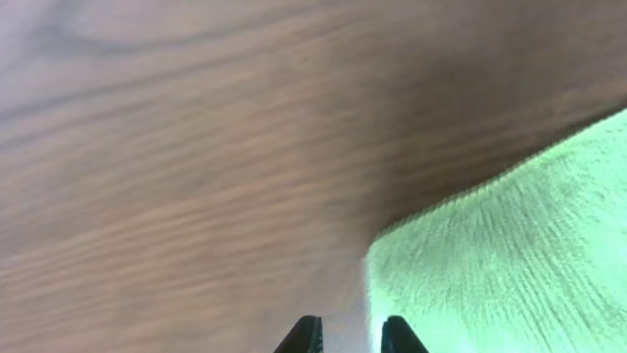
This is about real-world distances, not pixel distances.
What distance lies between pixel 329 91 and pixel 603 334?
0.469 ft

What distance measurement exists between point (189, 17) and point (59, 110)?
0.09 metres

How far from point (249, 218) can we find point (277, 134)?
0.133ft

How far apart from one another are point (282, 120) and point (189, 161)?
0.171ft

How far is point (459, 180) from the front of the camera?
16.1cm

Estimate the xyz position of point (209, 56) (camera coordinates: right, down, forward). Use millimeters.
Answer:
(-51, -59, 211)

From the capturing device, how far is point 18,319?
0.23 metres

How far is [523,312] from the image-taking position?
146mm

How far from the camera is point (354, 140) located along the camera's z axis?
17.8 centimetres

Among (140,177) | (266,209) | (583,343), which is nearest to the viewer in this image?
(583,343)

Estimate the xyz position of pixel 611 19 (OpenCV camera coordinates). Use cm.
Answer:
(11.2, -5.9, 14.8)

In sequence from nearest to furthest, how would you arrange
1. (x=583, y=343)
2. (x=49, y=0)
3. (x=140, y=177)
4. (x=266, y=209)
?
(x=583, y=343), (x=266, y=209), (x=140, y=177), (x=49, y=0)

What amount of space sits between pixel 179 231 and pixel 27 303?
10.4cm

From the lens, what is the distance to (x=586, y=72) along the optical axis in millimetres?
149

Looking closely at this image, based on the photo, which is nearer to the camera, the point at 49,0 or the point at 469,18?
the point at 469,18

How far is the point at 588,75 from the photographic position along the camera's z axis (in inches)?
5.83

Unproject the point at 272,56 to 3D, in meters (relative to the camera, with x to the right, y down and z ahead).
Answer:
(-0.019, -0.056, 0.198)

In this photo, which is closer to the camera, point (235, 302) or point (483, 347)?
point (483, 347)

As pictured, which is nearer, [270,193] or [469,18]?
[469,18]

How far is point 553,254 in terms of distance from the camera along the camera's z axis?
145 mm

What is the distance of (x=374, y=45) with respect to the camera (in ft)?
0.59

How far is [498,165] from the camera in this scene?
0.512 feet

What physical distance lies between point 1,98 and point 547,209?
300 mm
